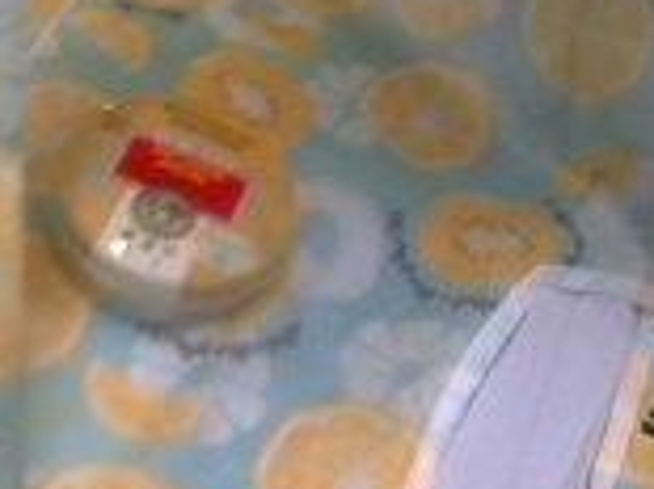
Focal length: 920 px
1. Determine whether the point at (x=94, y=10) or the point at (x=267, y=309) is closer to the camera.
The point at (x=267, y=309)
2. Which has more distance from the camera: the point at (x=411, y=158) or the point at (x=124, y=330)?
The point at (x=411, y=158)
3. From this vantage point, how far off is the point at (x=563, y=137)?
13.4 in
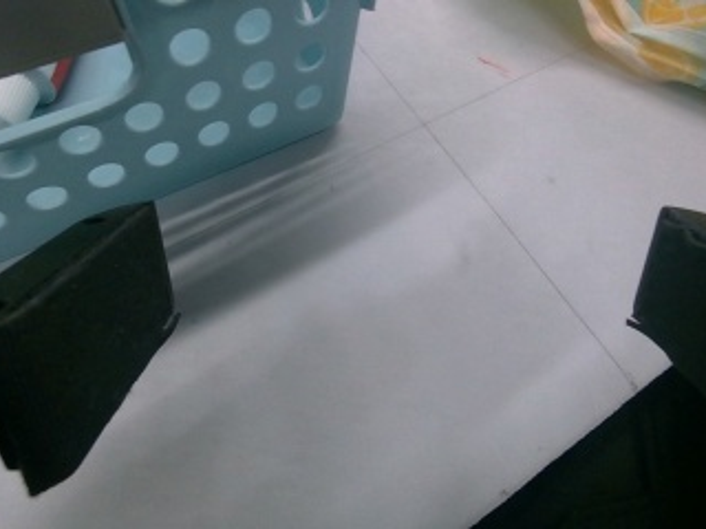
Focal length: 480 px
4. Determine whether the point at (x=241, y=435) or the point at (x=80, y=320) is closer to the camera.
The point at (x=80, y=320)
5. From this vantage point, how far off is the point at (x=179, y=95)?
4.5 in
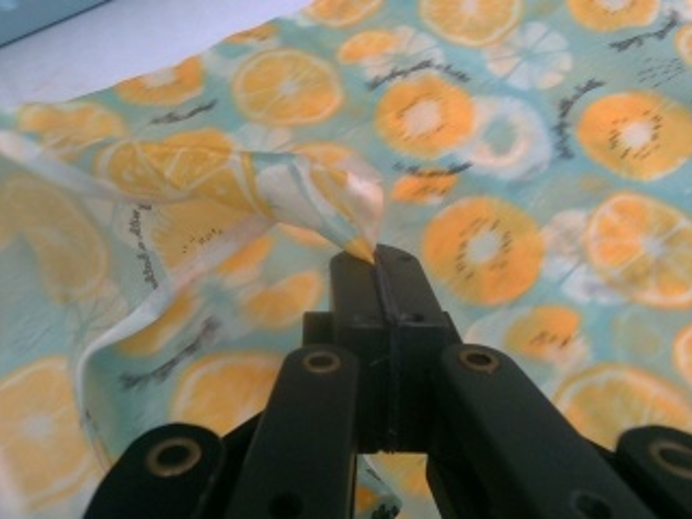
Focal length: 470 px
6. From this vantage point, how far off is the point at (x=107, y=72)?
9.6 in
